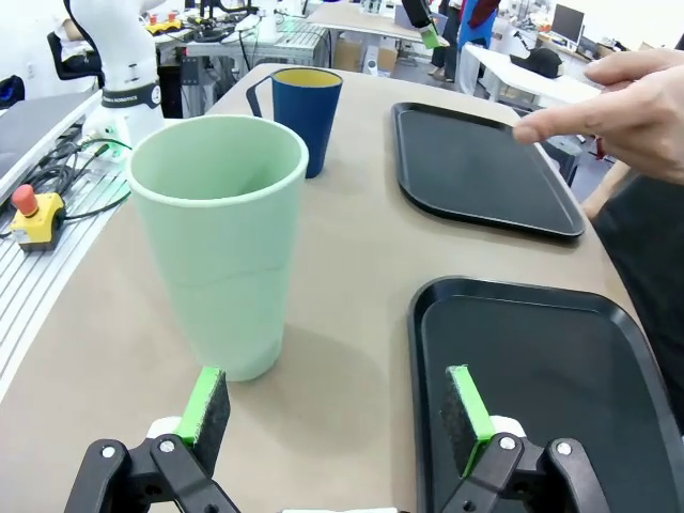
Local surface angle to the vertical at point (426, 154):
90°
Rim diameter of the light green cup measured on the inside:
3.2 inches
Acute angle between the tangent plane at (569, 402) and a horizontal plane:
0°
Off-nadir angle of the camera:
47°
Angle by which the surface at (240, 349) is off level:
86°
